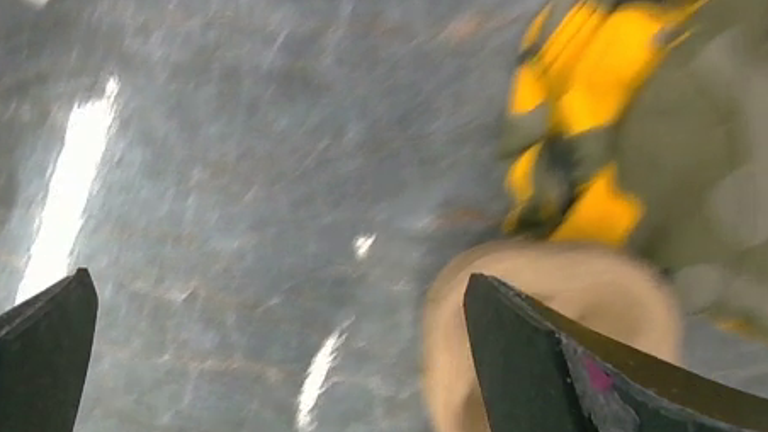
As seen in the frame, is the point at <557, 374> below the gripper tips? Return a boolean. True
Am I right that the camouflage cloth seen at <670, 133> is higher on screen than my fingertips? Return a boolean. True
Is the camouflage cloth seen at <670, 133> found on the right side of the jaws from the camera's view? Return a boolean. True
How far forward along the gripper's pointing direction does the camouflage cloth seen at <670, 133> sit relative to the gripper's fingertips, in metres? ~0.149 metres
